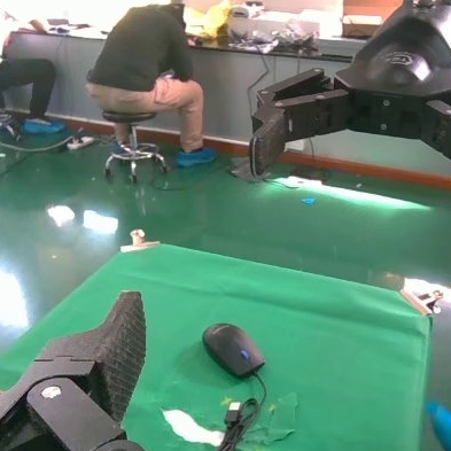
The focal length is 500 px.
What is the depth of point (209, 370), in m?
0.670
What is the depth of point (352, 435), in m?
0.588
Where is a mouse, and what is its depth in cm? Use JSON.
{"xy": [232, 348], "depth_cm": 67.6}
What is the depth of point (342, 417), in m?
0.610
